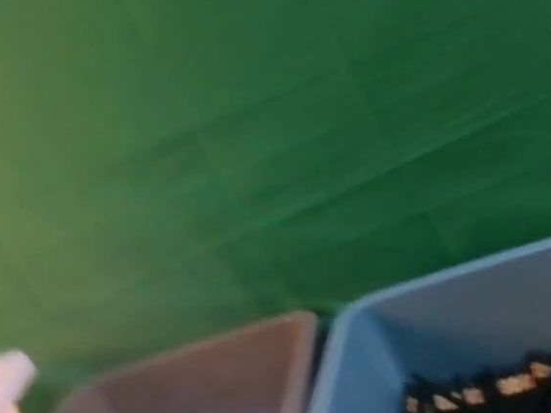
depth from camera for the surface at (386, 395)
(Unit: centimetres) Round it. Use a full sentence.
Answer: From the viewpoint of this photo, the surface at (386, 395) is 66 centimetres away.
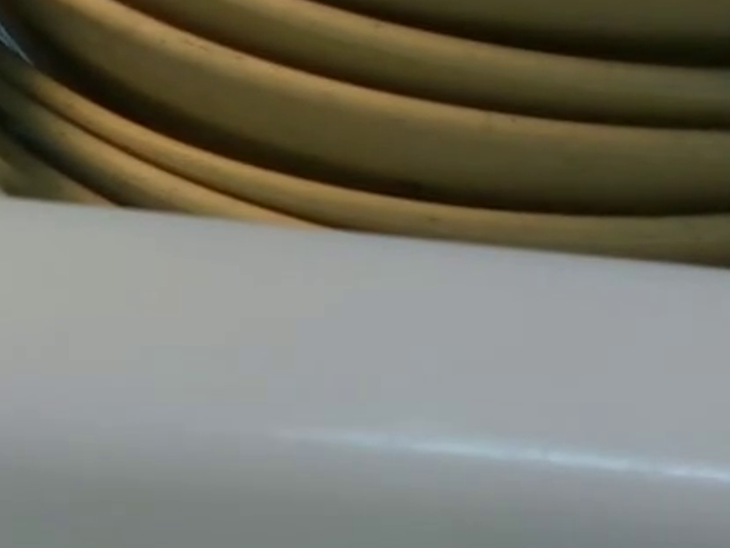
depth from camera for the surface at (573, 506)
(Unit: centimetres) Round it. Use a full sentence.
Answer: From the viewpoint of this photo, the surface at (573, 506) is 15 centimetres away.
